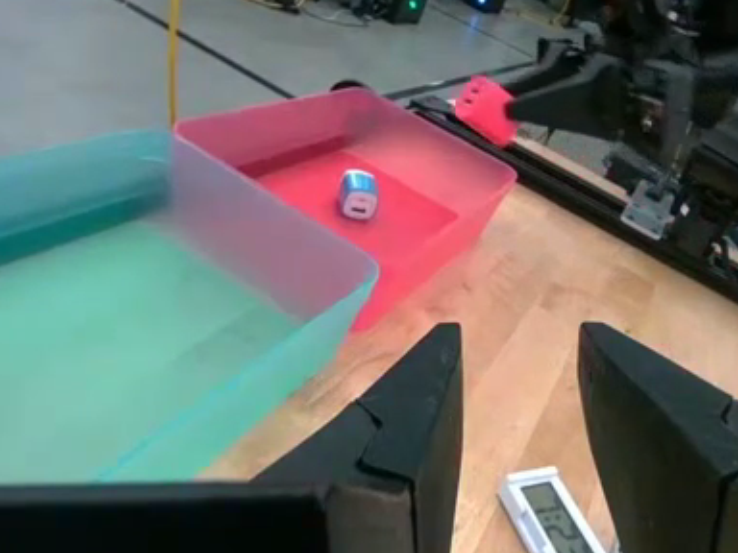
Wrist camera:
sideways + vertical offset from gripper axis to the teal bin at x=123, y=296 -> left 20.9 cm; down 10.3 cm
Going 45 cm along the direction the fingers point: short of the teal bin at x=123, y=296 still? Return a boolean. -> false
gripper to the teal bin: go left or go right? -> left
